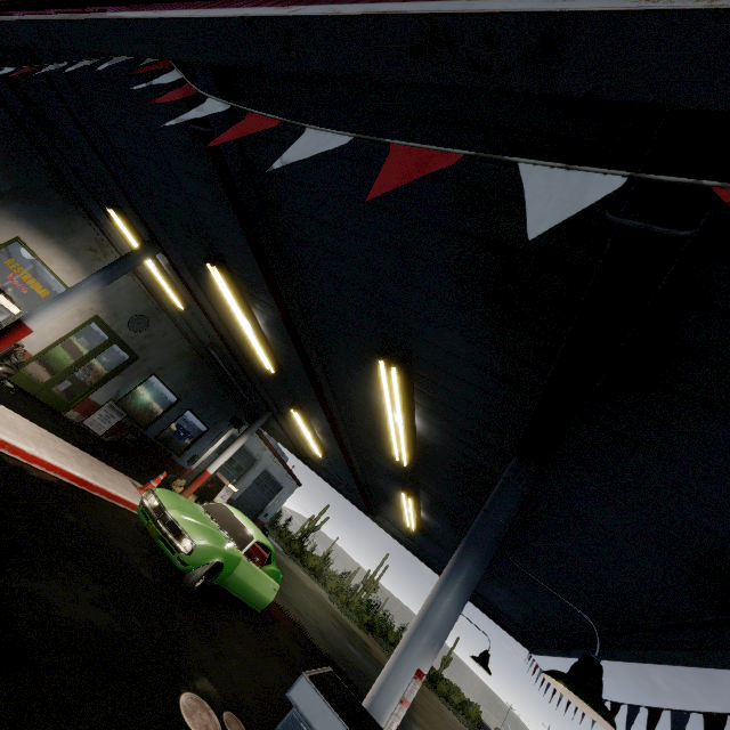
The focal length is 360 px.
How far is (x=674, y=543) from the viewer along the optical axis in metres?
3.34

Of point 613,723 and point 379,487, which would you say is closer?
point 613,723

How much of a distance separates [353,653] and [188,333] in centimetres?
1544

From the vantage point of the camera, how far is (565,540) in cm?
476

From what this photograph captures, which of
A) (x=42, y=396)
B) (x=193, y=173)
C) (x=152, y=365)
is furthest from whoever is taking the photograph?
(x=152, y=365)

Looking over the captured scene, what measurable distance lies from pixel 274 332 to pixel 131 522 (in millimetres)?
5291

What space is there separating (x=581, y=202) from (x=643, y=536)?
156 inches

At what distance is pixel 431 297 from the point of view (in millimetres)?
3203

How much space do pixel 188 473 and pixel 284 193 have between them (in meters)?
16.7

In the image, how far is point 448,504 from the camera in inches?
275

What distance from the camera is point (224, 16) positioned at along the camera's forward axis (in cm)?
222

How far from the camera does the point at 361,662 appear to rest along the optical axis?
1608 cm

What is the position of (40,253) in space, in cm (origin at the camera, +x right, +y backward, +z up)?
(-769, -865, 264)

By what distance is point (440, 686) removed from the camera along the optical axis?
38.7m

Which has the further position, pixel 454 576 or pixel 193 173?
pixel 193 173

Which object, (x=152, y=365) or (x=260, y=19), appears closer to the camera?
(x=260, y=19)

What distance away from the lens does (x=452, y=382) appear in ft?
12.9

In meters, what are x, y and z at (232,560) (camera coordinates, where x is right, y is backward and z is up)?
(-2.79, -7.67, -4.11)

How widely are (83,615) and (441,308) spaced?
17.2ft

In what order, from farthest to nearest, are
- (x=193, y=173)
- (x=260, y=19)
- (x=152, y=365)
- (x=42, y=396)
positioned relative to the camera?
1. (x=152, y=365)
2. (x=42, y=396)
3. (x=193, y=173)
4. (x=260, y=19)

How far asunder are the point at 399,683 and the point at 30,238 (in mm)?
11102

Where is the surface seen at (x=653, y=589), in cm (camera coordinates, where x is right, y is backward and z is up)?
(327, -415, -255)

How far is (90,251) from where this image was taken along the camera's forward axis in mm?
9391
